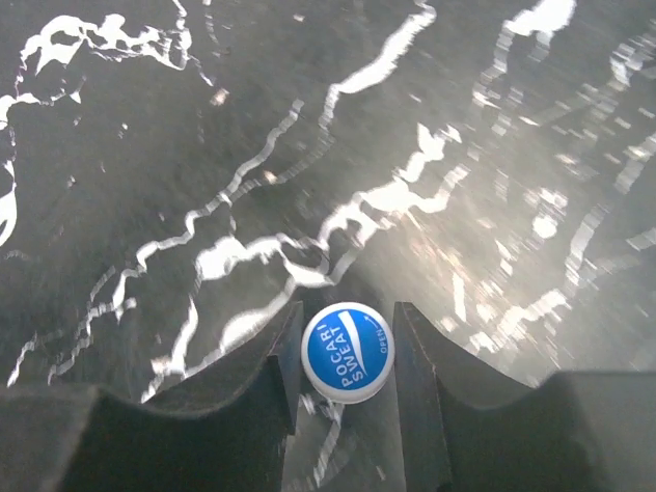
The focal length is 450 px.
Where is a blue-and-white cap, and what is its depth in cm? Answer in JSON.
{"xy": [347, 348], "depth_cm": 13.3}
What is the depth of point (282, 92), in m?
0.18
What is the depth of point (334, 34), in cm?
17.8
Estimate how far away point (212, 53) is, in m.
0.18
